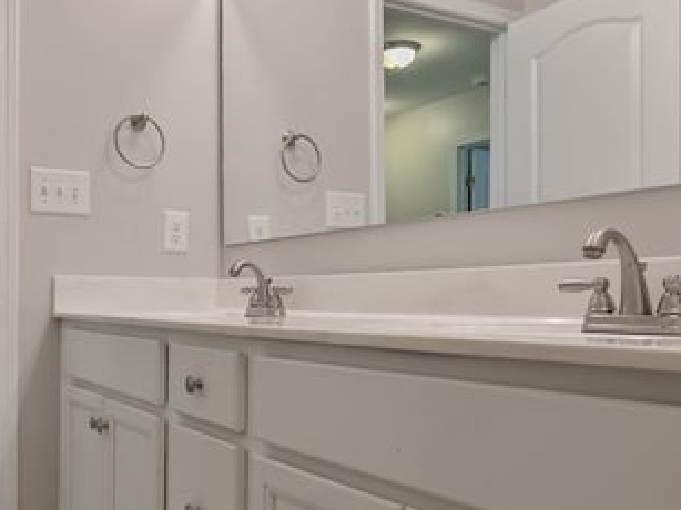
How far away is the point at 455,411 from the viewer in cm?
70

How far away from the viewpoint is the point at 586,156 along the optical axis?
1.32 metres

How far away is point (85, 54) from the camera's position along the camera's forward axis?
6.15 feet

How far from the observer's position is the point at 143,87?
1974 millimetres

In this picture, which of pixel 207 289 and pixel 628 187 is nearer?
pixel 628 187

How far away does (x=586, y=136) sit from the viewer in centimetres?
133

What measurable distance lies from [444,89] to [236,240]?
2.47 feet

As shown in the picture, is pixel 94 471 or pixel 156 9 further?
pixel 156 9

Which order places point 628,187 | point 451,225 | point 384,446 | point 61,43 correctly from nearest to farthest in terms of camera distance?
1. point 384,446
2. point 628,187
3. point 451,225
4. point 61,43

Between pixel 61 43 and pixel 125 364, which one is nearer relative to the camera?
pixel 125 364

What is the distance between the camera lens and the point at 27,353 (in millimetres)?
1696

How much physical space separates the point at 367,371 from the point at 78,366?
1.03m

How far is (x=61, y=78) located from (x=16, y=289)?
59cm

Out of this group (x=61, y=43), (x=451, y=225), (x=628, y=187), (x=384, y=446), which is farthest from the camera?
(x=61, y=43)

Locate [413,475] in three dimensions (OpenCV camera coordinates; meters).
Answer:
(0.07, 0.24, 0.73)

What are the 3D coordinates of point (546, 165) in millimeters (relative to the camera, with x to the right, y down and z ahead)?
(360, -154, 1377)

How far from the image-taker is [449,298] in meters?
1.45

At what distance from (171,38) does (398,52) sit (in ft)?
2.42

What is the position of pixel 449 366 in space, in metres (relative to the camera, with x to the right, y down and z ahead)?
(0.11, 0.12, 0.72)

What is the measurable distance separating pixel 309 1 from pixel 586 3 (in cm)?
79

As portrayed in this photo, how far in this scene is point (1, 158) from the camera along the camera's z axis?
66.7 inches

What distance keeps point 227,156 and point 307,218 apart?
15.3 inches

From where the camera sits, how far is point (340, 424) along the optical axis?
826mm
